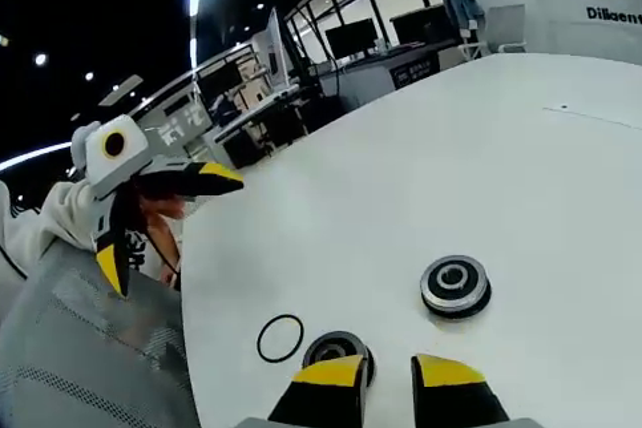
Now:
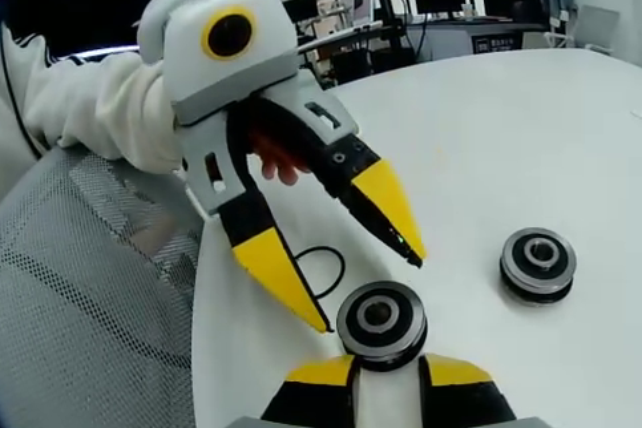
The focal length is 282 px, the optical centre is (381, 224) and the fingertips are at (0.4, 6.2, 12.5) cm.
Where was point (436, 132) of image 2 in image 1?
[357, 189]
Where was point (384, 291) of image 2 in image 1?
[332, 340]
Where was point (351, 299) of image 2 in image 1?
[309, 352]
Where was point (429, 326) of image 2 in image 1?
[375, 358]
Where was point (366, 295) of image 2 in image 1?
[319, 347]
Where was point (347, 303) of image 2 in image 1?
[307, 356]
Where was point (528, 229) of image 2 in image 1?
[438, 260]
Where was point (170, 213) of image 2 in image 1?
[145, 307]
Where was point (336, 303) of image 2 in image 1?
[300, 359]
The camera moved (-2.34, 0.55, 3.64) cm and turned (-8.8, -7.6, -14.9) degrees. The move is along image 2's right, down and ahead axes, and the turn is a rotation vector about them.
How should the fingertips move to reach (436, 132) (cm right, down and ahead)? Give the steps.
In image 1: (357, 189)
Lens distortion: too large to triangulate
Depth by eye ≈ 28.7 cm
Right of the camera ≈ 5.9 cm
Down from the camera ≈ -9.9 cm
From the fingertips = (right, down, depth) - fingertips = (5.9, -9.9, 28.7) - (0.4, 6.2, 12.5) = (5.5, -16.1, 16.2) cm
Between the fingers? no
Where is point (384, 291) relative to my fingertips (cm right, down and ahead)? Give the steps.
In image 1: (332, 340)
Lens distortion: too large to triangulate
Depth by eye ≈ 13.3 cm
Right of the camera = (x - centre x) × depth / focal length = (384 - 381) × 13.3 / 282 = 0.1 cm
Down from the camera = (y - centre y) × depth / focal length = (291 - 224) × 13.3 / 282 = 3.2 cm
From the fingertips = (right, down, depth) - fingertips = (0.1, 3.2, 13.3) - (0.4, 6.2, 12.5) = (-0.3, -3.0, 0.8) cm
Between the fingers? no
